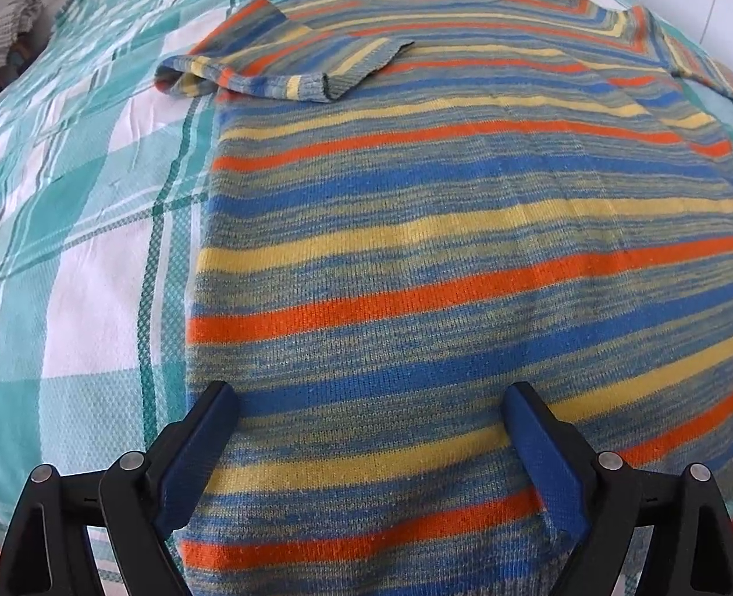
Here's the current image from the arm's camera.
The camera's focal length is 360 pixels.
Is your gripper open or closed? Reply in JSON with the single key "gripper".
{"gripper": "open"}

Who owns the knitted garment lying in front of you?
I can't tell from the photo who owns it.

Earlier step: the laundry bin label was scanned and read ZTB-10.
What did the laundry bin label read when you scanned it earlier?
ZTB-10

depth of the spot at (81, 279)
(in centimetres)
14.6

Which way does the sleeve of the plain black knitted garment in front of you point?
The knitted garment isn't plain black; it has blue, yellow, orange and greyish stripes.

